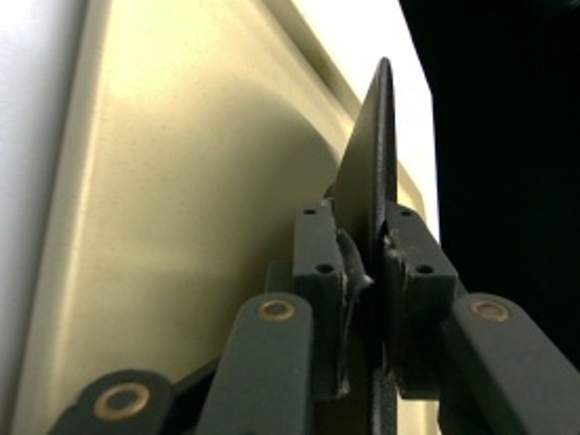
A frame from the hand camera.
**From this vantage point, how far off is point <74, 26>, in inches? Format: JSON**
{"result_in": 4.0}

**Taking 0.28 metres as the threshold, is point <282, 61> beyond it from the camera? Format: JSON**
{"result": false}

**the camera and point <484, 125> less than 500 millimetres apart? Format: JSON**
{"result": false}

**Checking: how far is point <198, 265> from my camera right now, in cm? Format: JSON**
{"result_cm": 13.4}

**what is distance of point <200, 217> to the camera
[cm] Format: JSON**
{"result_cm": 13.6}

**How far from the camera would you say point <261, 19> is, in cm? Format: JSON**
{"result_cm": 17.8}

